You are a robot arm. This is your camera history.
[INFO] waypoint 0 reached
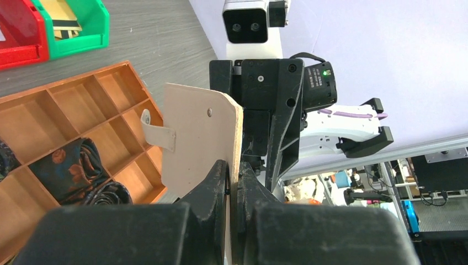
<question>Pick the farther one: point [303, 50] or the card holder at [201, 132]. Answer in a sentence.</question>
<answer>That would be point [303, 50].</answer>
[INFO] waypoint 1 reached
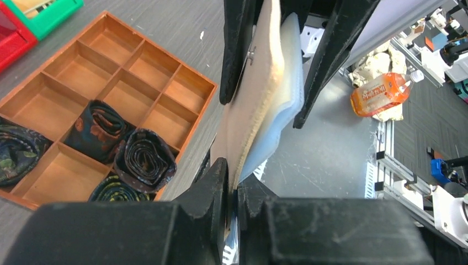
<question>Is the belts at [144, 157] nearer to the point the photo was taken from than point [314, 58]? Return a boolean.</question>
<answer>False</answer>
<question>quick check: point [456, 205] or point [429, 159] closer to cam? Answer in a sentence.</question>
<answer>Point [456, 205] sits closer.</answer>
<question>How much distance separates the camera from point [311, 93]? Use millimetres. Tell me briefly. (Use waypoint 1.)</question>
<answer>138 mm.</answer>
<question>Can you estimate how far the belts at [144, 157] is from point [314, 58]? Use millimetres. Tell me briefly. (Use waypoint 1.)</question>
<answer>approx 344 mm</answer>
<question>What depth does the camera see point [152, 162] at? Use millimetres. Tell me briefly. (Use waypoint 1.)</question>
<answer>Close to 408 mm.</answer>
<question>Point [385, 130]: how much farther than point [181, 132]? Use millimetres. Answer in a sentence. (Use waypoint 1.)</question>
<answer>Point [385, 130] is farther by 374 mm.</answer>
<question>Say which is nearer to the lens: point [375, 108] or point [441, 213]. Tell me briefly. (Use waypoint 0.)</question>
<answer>Point [375, 108], by the look of it.</answer>
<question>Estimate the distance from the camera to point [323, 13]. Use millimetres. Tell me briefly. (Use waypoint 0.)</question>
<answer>About 709 mm from the camera.</answer>
